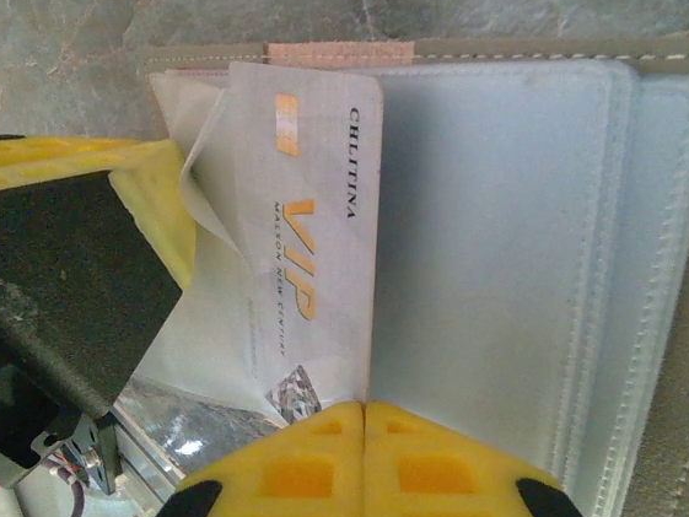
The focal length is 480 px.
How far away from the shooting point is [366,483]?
6.4 centimetres

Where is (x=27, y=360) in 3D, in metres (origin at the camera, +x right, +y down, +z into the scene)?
(-0.066, 0.021, 0.103)

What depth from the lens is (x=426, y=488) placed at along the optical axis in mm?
73

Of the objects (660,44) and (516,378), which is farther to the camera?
(516,378)

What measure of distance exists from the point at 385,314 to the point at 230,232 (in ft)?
0.159

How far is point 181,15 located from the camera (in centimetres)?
13.3

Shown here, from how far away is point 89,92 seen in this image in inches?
7.28

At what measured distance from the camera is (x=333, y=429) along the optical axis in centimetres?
8.2

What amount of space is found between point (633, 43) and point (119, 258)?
110 millimetres

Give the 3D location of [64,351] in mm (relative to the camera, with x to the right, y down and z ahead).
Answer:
(-60, 20, 105)

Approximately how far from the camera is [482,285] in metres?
0.086

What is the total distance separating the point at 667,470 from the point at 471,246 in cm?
5.0

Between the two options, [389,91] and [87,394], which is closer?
[389,91]

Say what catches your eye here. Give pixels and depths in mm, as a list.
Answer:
- card holder [687,90]: 60 mm

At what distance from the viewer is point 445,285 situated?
0.298 feet

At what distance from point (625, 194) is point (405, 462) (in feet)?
0.164

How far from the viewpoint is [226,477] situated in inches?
2.62

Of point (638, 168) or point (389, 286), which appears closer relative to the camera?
point (638, 168)
